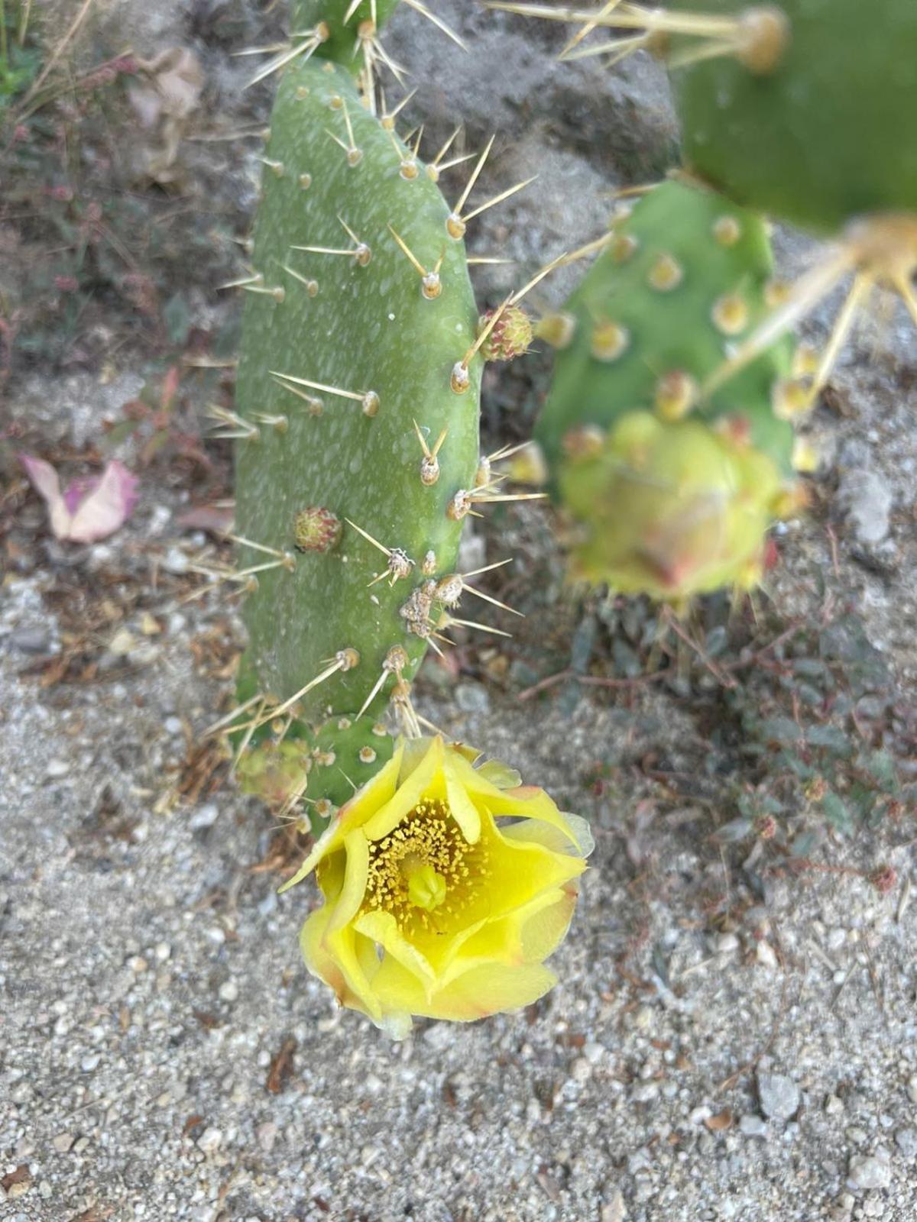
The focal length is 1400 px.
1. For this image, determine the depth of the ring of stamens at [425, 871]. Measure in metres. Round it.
0.34 m.
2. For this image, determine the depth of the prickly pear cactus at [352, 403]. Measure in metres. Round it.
0.35 m.
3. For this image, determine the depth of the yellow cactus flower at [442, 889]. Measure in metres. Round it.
0.34 m.
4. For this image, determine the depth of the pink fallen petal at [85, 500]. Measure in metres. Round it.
0.51 m.
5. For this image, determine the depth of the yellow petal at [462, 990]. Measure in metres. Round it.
0.33 m.
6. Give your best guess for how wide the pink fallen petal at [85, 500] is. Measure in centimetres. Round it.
4 cm.
